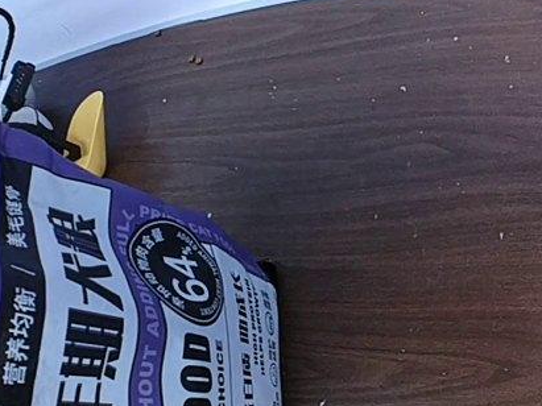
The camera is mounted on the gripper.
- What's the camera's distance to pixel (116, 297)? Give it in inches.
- I'd say 6.9 inches.
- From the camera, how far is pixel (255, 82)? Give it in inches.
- Roughly 19.0 inches.
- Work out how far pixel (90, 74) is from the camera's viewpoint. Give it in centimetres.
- I'd estimate 61.7 centimetres.
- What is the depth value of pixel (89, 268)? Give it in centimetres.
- I'd estimate 17.2 centimetres.
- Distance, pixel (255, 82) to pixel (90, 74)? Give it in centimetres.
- Around 29.3 centimetres, point to point.
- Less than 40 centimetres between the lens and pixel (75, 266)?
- yes
